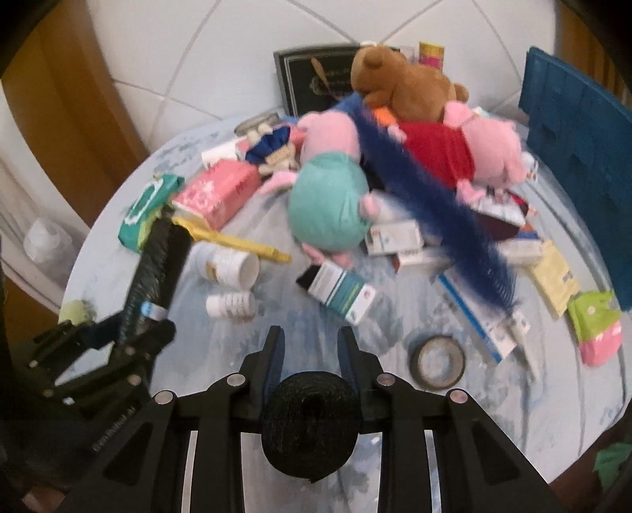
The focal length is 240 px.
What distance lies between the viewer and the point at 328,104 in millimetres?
463

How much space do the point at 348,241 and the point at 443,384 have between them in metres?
0.168

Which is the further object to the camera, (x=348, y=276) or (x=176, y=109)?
(x=176, y=109)

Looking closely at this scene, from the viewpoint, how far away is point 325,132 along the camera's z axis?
240mm

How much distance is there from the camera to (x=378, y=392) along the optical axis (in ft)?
0.244

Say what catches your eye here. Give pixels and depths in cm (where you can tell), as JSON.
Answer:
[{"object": "brown teddy bear", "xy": [399, 85], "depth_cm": 26.2}, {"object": "small white bottle", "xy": [231, 306], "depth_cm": 24.2}, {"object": "dark tape ring", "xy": [436, 361]}, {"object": "teal-and-white carton", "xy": [342, 292], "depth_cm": 21.9}]

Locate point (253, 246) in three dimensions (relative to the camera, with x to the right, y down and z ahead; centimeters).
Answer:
(-6.0, -2.5, 25.0)

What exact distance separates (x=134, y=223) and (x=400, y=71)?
0.468 m

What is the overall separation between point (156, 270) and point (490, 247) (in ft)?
0.950

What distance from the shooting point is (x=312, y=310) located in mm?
256

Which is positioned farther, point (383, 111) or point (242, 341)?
point (383, 111)

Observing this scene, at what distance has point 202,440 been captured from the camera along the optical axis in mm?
48

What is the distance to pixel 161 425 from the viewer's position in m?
0.050

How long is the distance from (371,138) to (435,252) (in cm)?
14.7

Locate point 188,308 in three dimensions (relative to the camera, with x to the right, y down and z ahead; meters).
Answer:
(-0.152, 0.048, 0.273)

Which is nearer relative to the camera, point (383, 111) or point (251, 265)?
point (251, 265)

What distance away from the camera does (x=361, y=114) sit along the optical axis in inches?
9.63

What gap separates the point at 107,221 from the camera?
41.8cm
